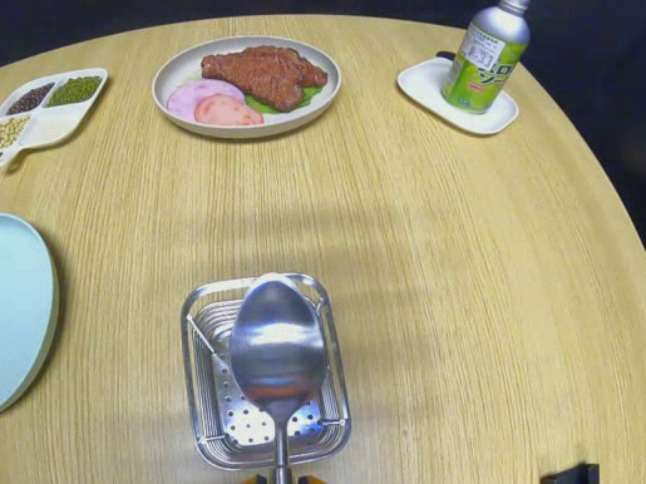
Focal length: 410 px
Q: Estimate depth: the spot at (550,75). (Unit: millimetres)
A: Its depth is about 644 mm.
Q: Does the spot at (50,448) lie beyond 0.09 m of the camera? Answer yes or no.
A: Yes.
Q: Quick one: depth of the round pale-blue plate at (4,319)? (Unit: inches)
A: The round pale-blue plate at (4,319) sits about 10.8 in away.
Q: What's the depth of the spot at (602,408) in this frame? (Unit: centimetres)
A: The camera is 28.7 cm from the spot at (602,408).
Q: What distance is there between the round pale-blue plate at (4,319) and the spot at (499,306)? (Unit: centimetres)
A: That's roughly 43.3 cm.
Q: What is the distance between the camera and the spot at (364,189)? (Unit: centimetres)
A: Maybe 38.0 cm.
